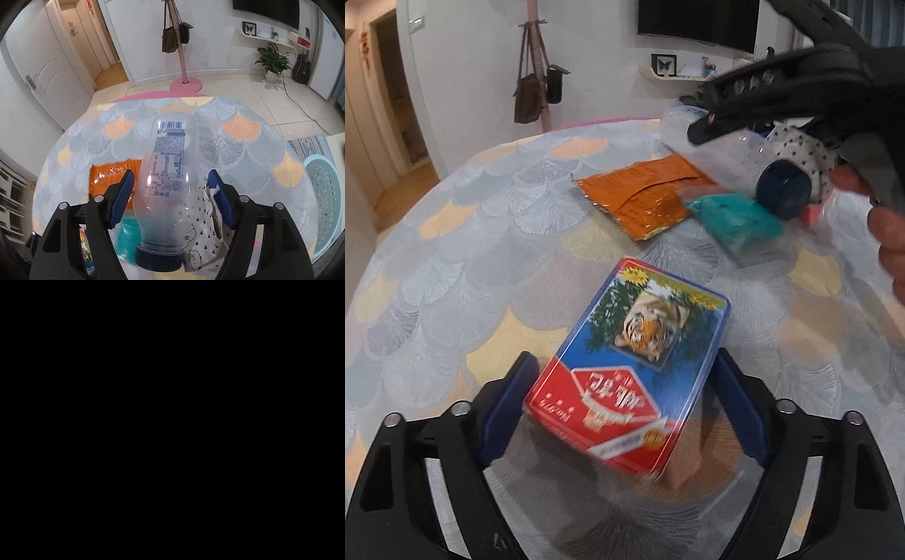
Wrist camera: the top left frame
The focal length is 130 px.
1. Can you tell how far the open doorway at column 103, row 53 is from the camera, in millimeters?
2171
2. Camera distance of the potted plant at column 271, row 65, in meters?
1.070
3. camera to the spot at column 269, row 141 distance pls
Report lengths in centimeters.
14.8
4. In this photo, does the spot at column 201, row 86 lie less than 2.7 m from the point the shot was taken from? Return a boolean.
true
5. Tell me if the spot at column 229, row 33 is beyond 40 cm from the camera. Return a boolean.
true
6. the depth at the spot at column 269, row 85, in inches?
50.0
